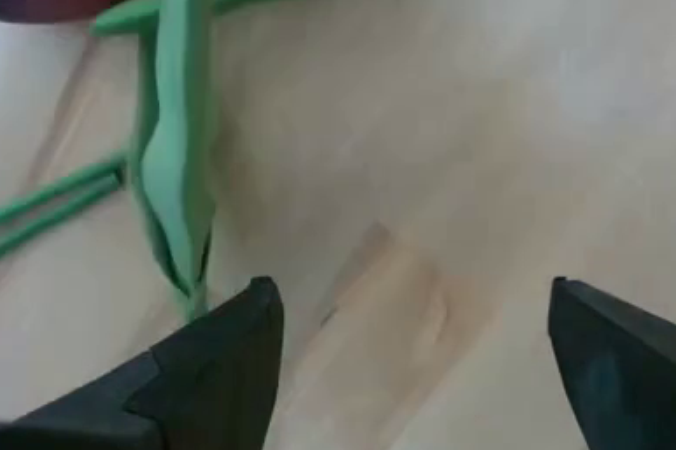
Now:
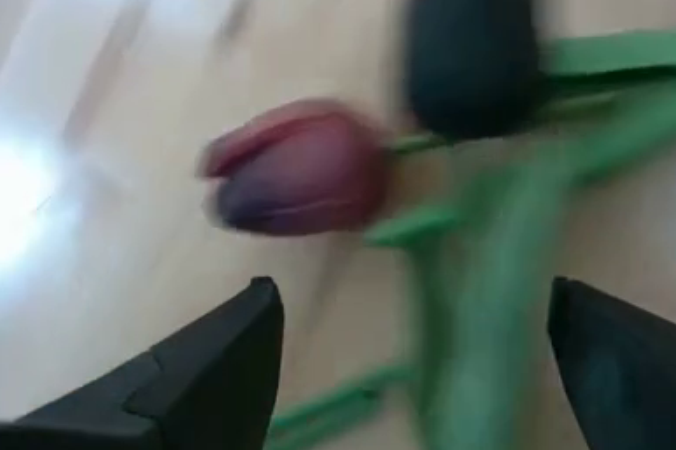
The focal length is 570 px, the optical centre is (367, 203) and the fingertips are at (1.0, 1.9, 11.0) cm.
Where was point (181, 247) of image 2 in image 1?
out of view
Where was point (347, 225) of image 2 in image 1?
[89, 13]
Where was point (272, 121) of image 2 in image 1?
out of view
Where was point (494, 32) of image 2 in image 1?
out of view
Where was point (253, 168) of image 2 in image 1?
out of view
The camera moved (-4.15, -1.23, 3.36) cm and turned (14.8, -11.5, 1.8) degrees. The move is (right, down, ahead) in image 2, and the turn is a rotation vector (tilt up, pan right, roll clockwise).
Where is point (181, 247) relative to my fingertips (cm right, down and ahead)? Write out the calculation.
In image 1: out of view, so can't triangulate
Depth by eye ≈ 17.8 cm
Right of the camera = (x - centre x) * depth / focal length = (181 - 367) * 17.8 / 570 = -5.8 cm
Down from the camera = (y - centre y) * depth / focal length = (247 - 203) * 17.8 / 570 = 1.4 cm
From the fingertips = (right, down, depth) - fingertips = (-5.8, 1.4, 17.8) - (1.0, 1.9, 11.0) = (-6.8, -0.5, 6.8) cm
Would the fingertips close on that exact spot? no
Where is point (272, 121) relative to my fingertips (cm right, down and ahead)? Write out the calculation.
In image 1: out of view, so can't triangulate
Depth by eye ≈ 13.3 cm
Right of the camera = (x - centre x) * depth / focal length = (272 - 367) * 13.3 / 570 = -2.2 cm
Down from the camera = (y - centre y) * depth / focal length = (121 - 203) * 13.3 / 570 = -1.9 cm
From the fingertips = (right, down, depth) - fingertips = (-2.2, -1.9, 13.3) - (1.0, 1.9, 11.0) = (-3.2, -3.8, 2.3) cm
Would the fingertips close on that exact spot? no
